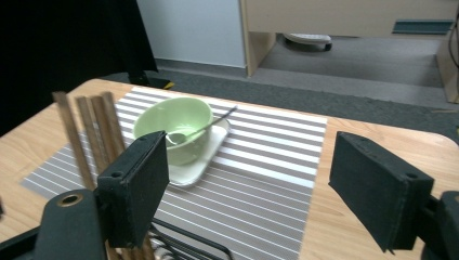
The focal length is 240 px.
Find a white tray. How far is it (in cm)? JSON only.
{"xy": [185, 173], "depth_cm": 35.6}
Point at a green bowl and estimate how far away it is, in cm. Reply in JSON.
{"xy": [181, 115], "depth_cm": 40.7}
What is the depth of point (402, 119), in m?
1.182
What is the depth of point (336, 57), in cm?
170.4
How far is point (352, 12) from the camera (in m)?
1.162
